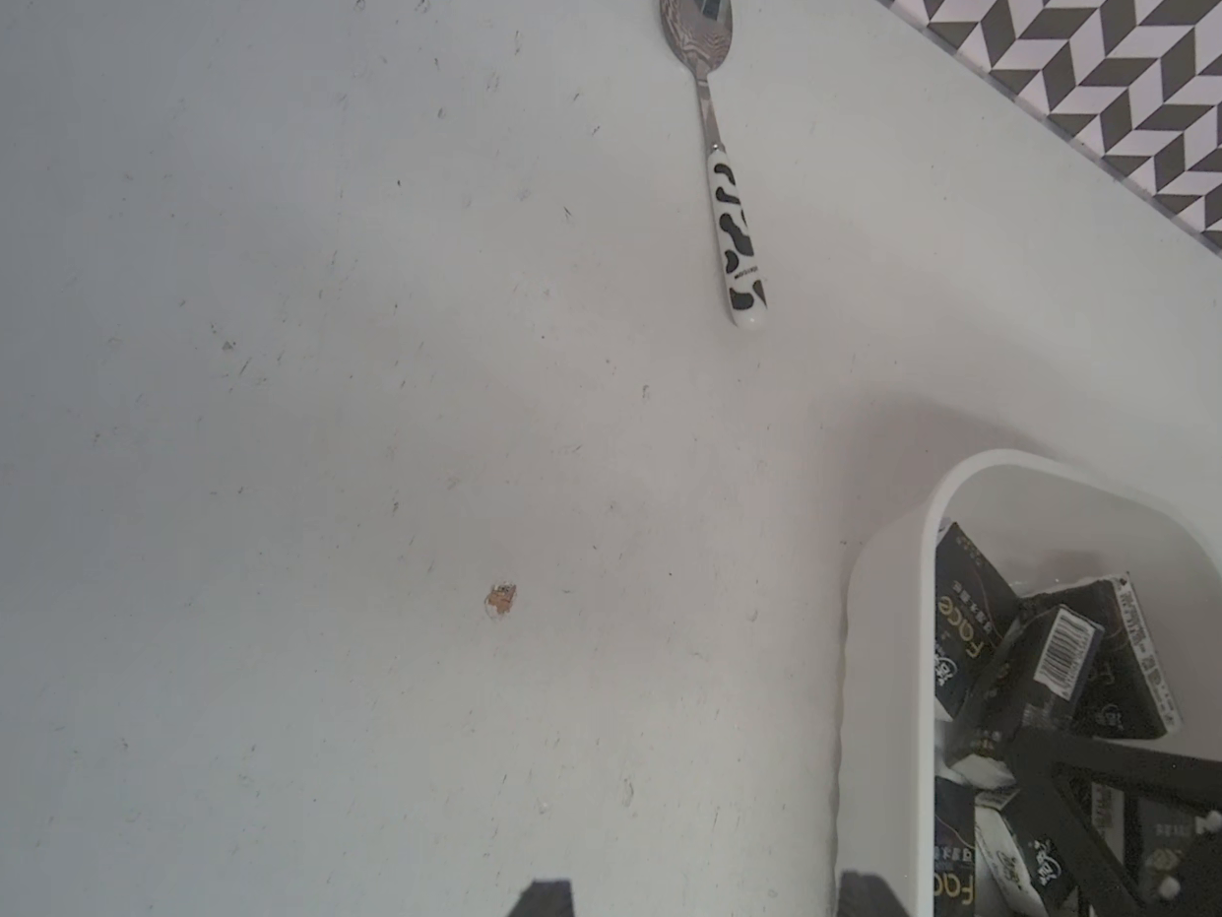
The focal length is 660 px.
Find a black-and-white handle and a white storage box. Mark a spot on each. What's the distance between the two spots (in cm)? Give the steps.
Black-and-white handle: at (727, 200), depth ≈ 30.8 cm
White storage box: at (1055, 524), depth ≈ 29.2 cm
Gap in the image plane ≈ 19.9 cm
Depth gap = 30.8 - 29.2 = 1.6 cm
Distance = sqrt(gap in the image plane^2 + depth gap^2) = sqrt(19.9^2 + 1.6^2) = 20.0 cm
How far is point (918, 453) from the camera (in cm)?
32.4
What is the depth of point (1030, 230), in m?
0.40
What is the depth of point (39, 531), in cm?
19.3
